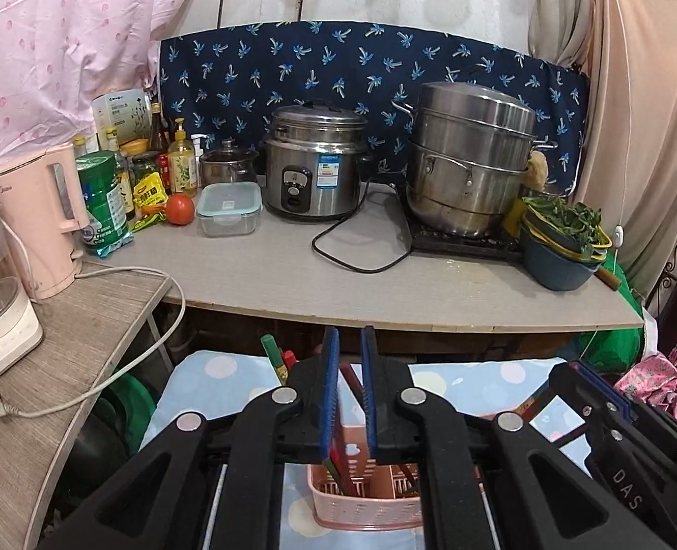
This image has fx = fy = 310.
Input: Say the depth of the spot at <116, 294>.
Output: Around 428 mm.
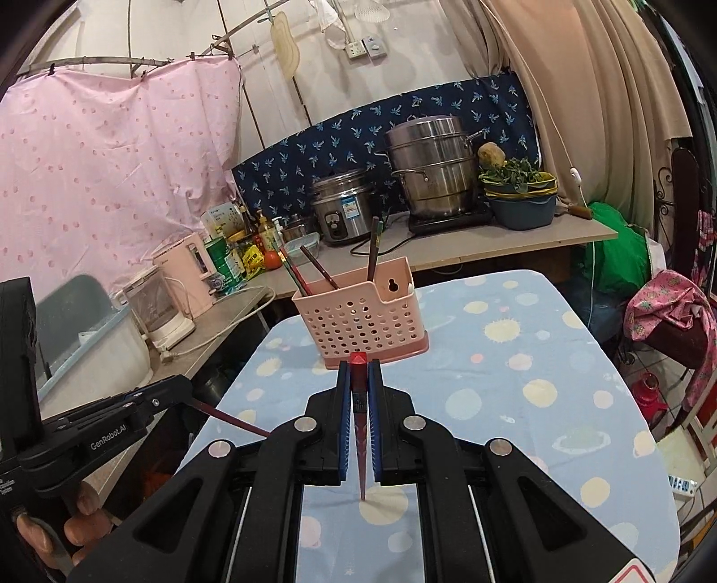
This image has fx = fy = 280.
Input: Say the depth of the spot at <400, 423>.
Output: Around 78 mm.
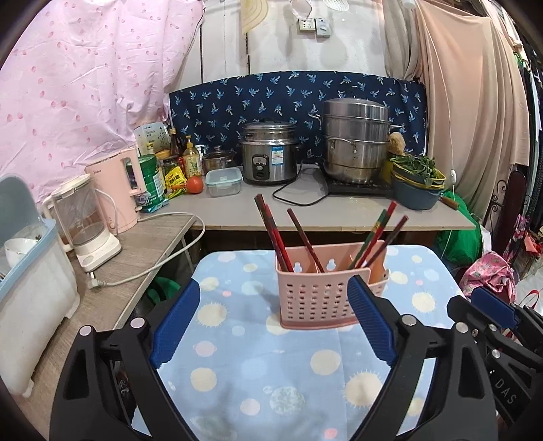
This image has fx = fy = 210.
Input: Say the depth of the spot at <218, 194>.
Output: Around 797 mm.
